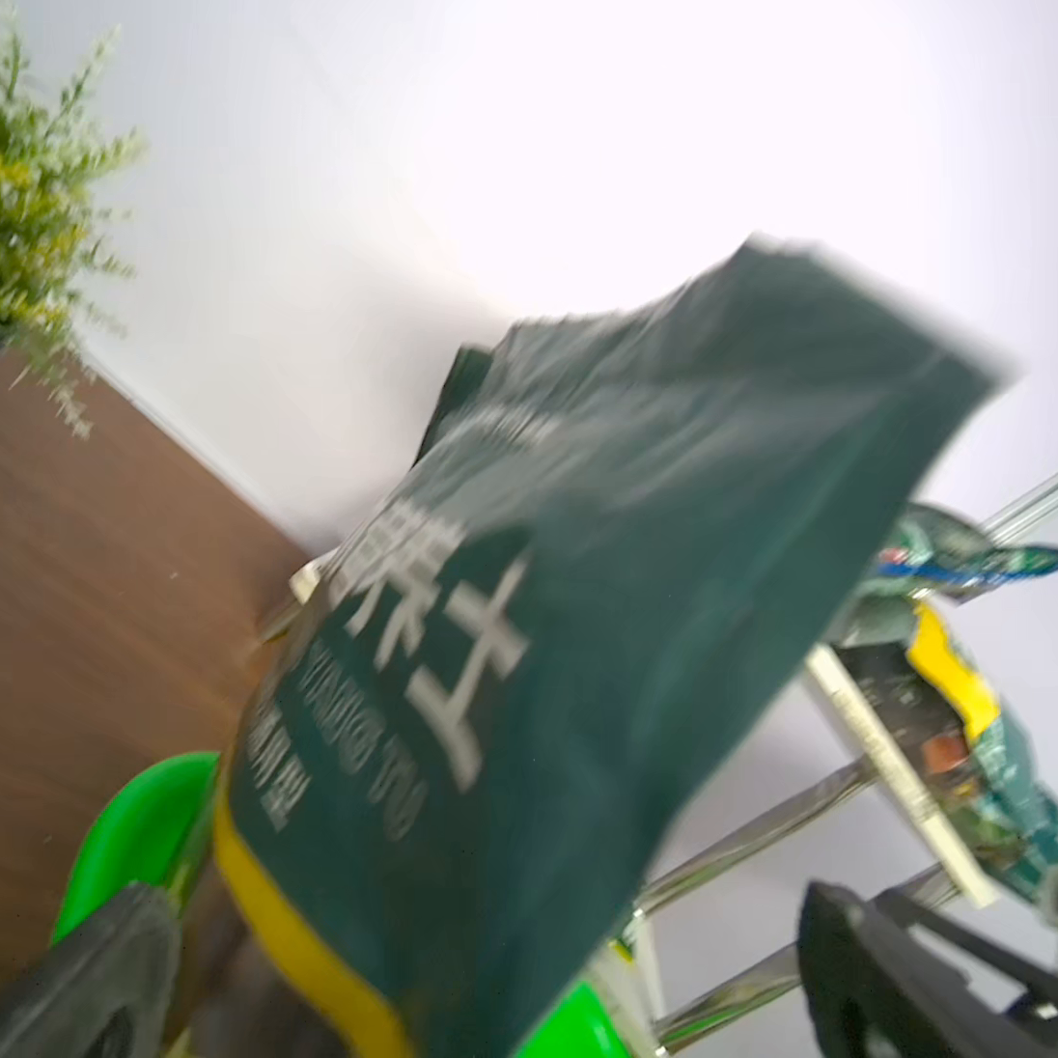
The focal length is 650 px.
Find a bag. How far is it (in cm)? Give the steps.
Pixel: (563, 617)
Edge pixels: (300, 993), (809, 256)
Size in pixels = √((809 - 300)² + (993 - 256)²) = 896 px
Physical size ≈ 14.9 cm
Depth = focal length · physical size / size in pixels = 650 · 14.9 / 896 = 10.8 cm
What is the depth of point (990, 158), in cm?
63.5
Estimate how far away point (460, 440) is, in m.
0.18
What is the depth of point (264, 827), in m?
0.13
